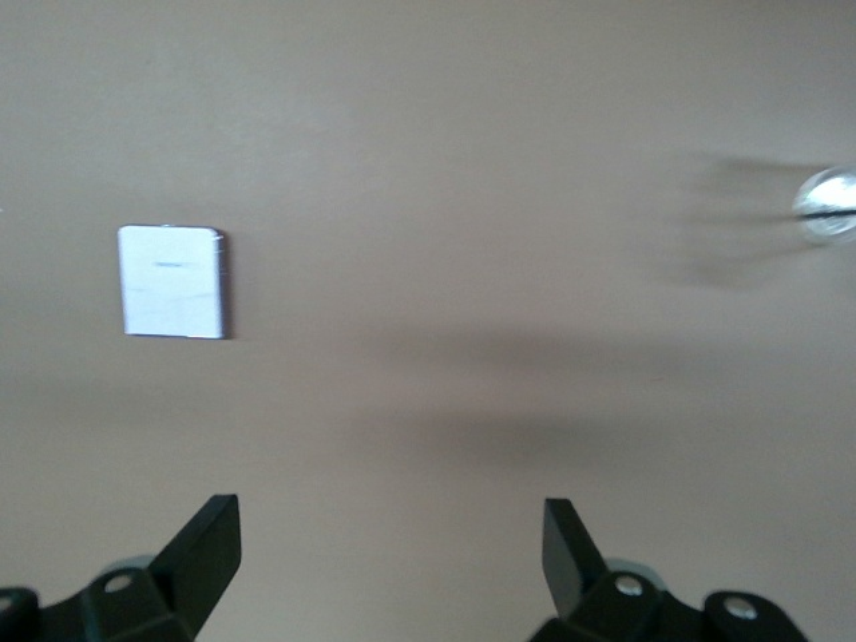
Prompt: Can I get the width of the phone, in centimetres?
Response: 7.7 cm.

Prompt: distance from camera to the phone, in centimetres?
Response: 38.8 cm.

